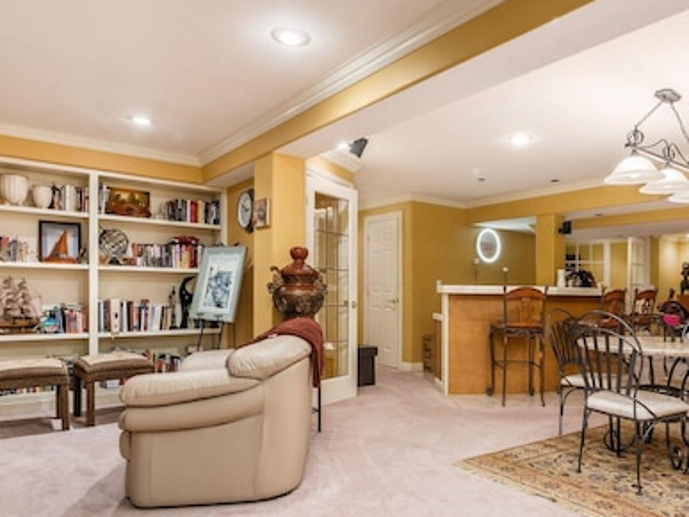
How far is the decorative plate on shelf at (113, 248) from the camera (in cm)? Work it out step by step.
Endpoints: (113, 228), (113, 265)
Physical size ≈ 36.2 cm
Apparent size = 265 - 228 = 37 px
Focal length ≈ 510 px
Depth = focal length × physical size / apparent size = 510 × 36.2 / 37 = 499.0 cm
